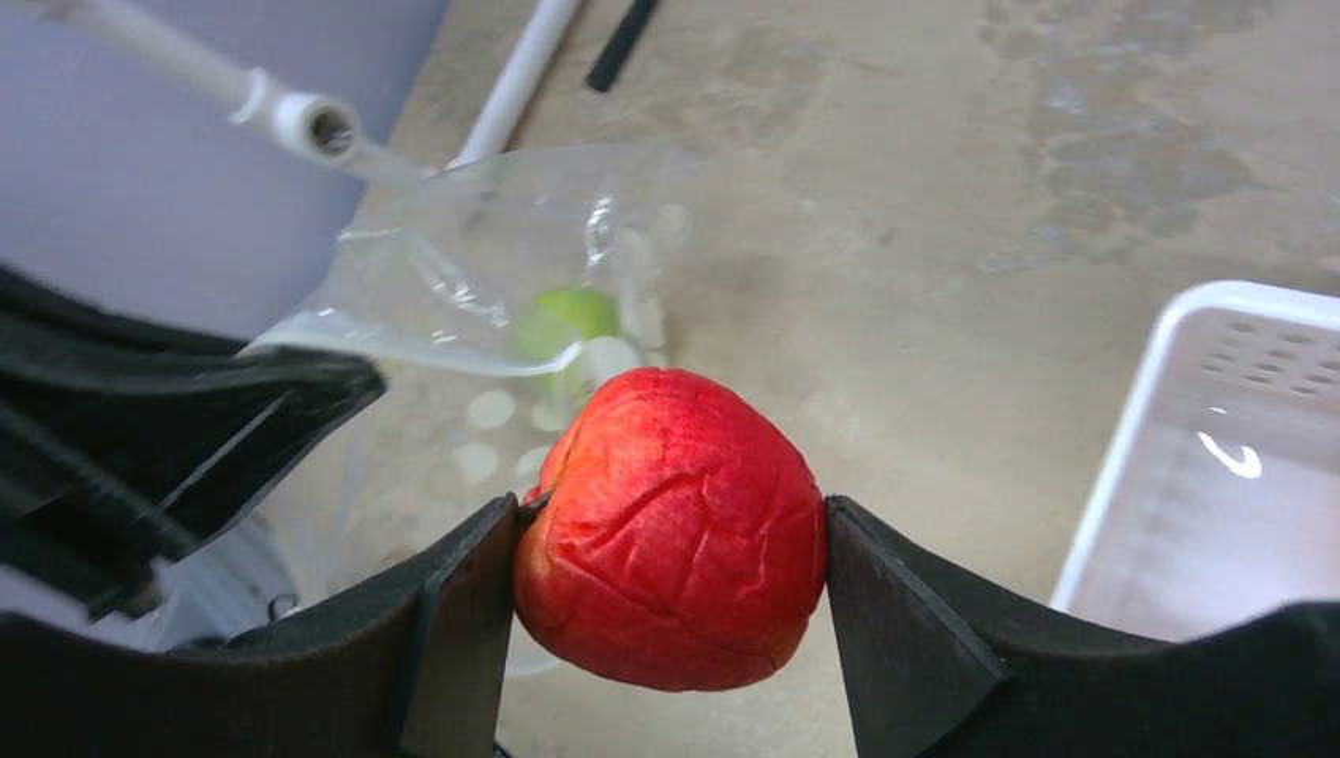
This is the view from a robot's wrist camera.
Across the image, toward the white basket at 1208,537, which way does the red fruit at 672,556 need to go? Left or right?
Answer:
right
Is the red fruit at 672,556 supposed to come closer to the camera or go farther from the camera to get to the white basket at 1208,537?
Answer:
farther
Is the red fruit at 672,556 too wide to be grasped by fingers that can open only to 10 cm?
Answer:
no
